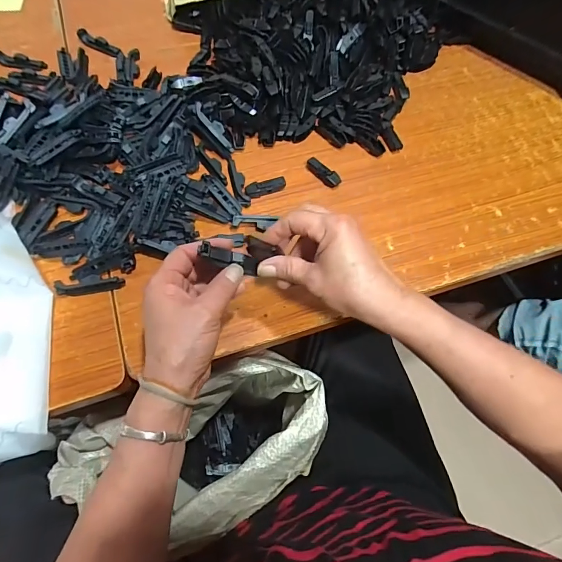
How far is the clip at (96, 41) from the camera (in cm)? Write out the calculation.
Endpoints: (76, 32), (121, 53)
True size ~ 7.7 cm
Apparent size = sqrt((121 - 76)**2 + (53 - 32)**2) = 50 px
Focal length ~ 380 px
Depth = focal length * true size / apparent size = 380 * 7.7 / 50 = 58.5 cm
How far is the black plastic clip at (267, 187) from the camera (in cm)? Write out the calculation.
Endpoints: (245, 193), (286, 182)
True size ~ 5.5 cm
Apparent size = sqrt((286 - 245)**2 + (193 - 182)**2) = 42 px
Depth = focal length * true size / apparent size = 380 * 5.5 / 42 = 49.8 cm
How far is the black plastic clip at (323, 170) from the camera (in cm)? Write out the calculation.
Endpoints: (308, 159), (338, 185)
True size ~ 5.4 cm
Apparent size = sqrt((338 - 308)**2 + (185 - 159)**2) = 40 px
Depth = focal length * true size / apparent size = 380 * 5.4 / 40 = 51.3 cm
